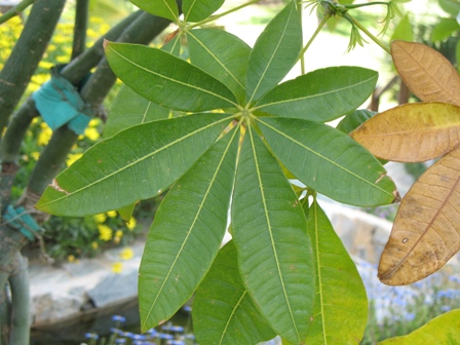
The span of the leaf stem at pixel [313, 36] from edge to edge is 0.003 m.
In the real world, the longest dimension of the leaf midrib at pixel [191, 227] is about 0.150 m.
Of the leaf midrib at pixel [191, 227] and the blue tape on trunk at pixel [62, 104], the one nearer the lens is the leaf midrib.
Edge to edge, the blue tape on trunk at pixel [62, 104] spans 0.048 m.
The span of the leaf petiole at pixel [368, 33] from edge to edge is 0.003 m.
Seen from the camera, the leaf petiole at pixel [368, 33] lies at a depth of 0.681 m.
